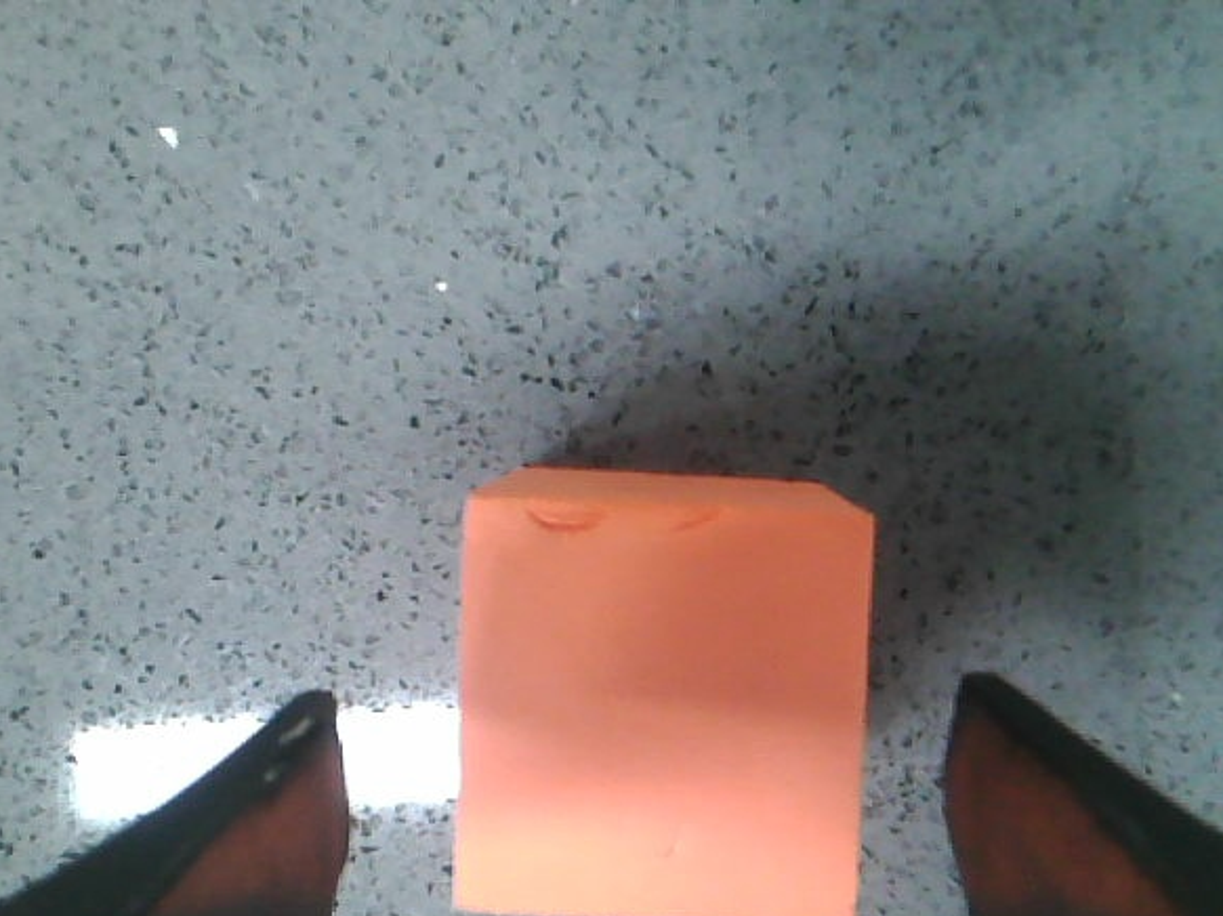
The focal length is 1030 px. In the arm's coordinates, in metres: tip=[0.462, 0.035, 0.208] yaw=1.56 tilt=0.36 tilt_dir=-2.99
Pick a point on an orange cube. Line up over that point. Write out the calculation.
Orange cube: at (662, 635)
Where the gripper would land: (683, 695)
Offset right in the picture ≈ -0.002 m
Offset up in the picture ≈ 0.009 m
Picture right, in the arm's axes = (cos(yaw), sin(yaw)) = (cos(1.56), sin(1.56)) = (0.011, 1.000)
Picture up, in the arm's axes = (-sin(yaw), cos(yaw)) = (-1.000, 0.011)
Move = offset right × picture right + offset up × picture up = -0.002 × (0.011, 1.000) + 0.009 × (-1.000, 0.011) = (-0.009, -0.002) m
Target = tip + move = (0.462, 0.035) + (-0.009, -0.002) = (0.453, 0.033) m
Distance to move = √((-0.009)² + (-0.002)²) = 0.009 m
Lined up before moving (within 0.02 m)? 0.009 < 0.02, so yes
